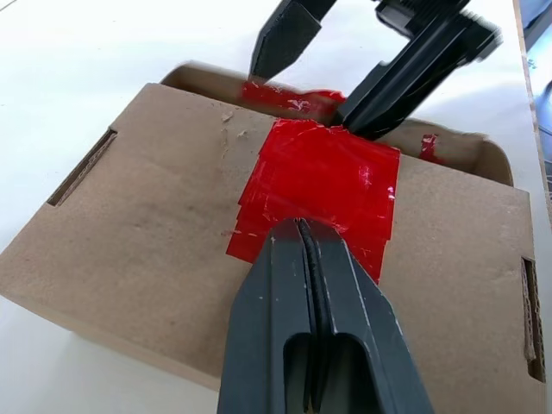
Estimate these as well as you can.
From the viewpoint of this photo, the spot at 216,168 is 11.9 cm away.
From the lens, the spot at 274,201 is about 11.3 cm away.
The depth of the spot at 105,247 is 10.3 cm.
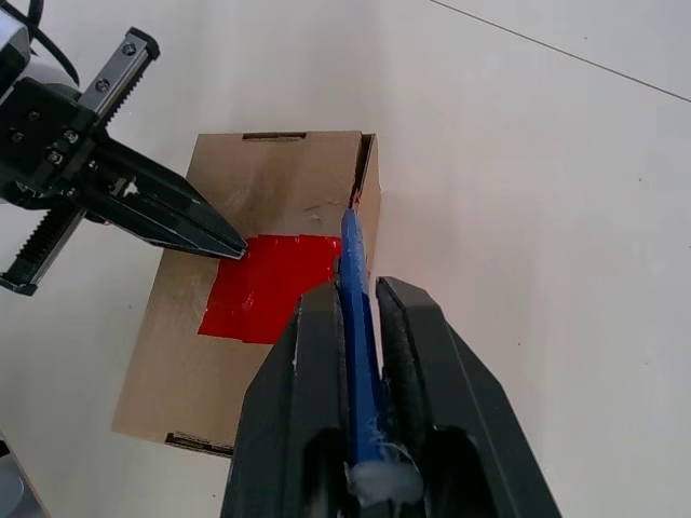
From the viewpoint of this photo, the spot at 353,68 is 29.3 cm away.
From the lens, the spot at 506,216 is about 22.8 cm away.
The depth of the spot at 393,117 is 27.0 cm.
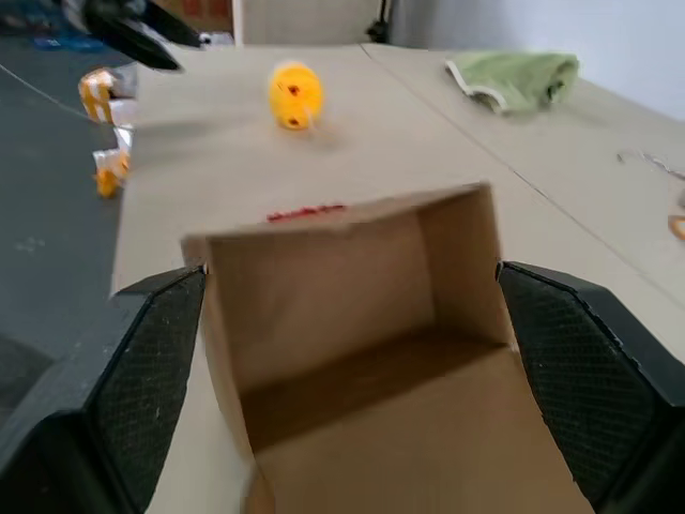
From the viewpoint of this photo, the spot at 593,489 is 6.7 cm away.
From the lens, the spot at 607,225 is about 39.5 cm away.
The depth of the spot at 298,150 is 44.8 cm.
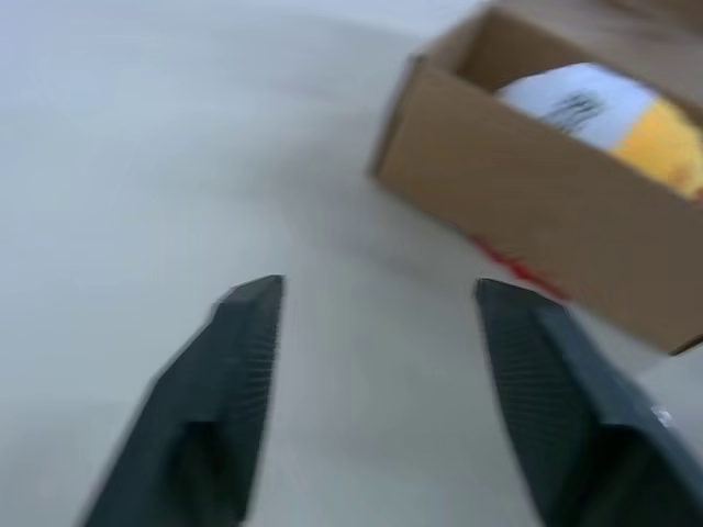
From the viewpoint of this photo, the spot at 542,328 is 6.9 cm away.
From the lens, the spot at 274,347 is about 8.3 cm away.
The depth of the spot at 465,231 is 19.6 cm.
